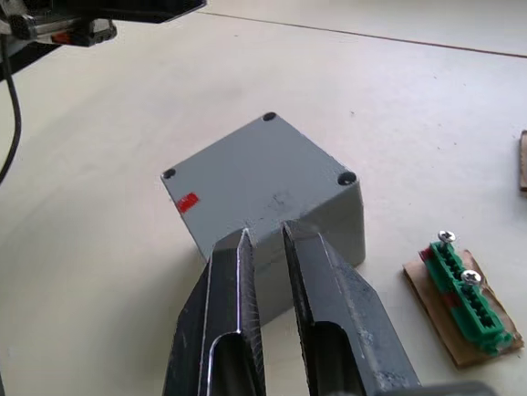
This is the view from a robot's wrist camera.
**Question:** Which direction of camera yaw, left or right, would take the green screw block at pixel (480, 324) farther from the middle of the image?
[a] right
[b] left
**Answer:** b

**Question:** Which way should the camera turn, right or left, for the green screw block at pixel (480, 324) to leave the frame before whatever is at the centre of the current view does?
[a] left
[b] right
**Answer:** a

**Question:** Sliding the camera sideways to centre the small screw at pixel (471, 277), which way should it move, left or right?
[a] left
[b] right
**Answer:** b

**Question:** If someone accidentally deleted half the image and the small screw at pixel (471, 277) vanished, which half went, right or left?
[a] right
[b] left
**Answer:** a

